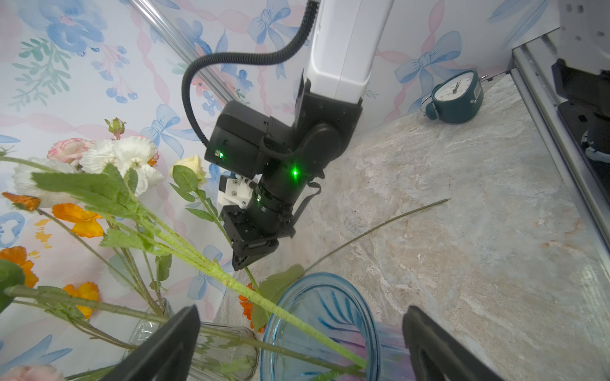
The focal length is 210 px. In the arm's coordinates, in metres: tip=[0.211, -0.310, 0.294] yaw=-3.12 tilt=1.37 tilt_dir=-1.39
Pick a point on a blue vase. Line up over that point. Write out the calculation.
Blue vase: pixel (316, 276)
Where the gripper would land: (373, 353)
Error right in the picture ≈ -0.033 m
Error up in the picture ≈ 0.055 m
Picture right, in the arm's axes = (cos(yaw), sin(yaw)) = (cos(-3.12), sin(-3.12)) = (-1.000, -0.022)
Picture up, in the arm's axes = (-sin(yaw), cos(yaw)) = (0.022, -1.000)
Move = error right · picture right + error up · picture up = -0.033 · (-1.000, -0.022) + 0.055 · (0.022, -1.000) = (0.034, -0.054) m
New position = tip + move = (0.211, -0.310) + (0.034, -0.054) = (0.245, -0.364) m
Length of the move = √(0.034² + (-0.054)²) = 0.064 m
Lined up before moving (within 0.02 m)? 0.064 ≥ 0.02, so no
